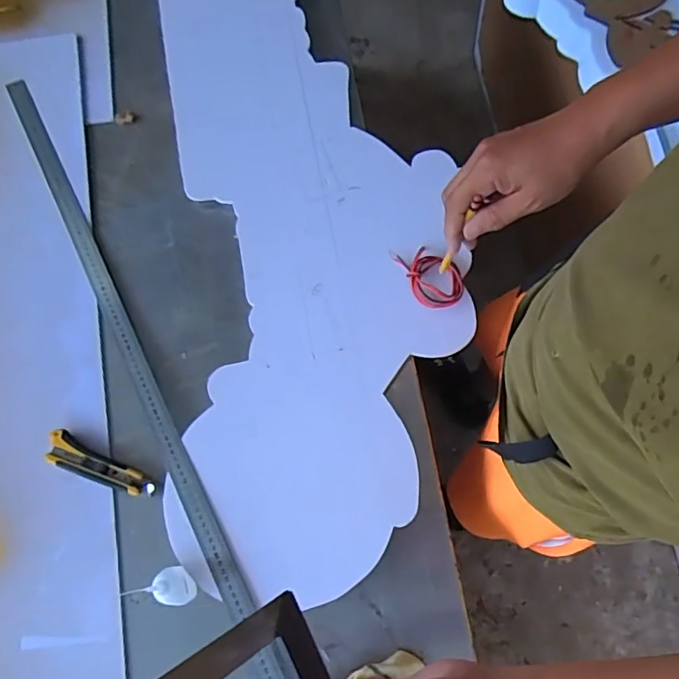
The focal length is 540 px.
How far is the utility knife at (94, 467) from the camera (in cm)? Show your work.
Edge pixels: (50, 439), (153, 495)
Real size across the line of sight ≈ 14.6 cm
Size in the image = √((153 - 50)² + (495 - 439)²) = 117 px
Distance from the camera = focal length × real size / size in the image = 540 × 14.6 / 117 = 67.4 cm
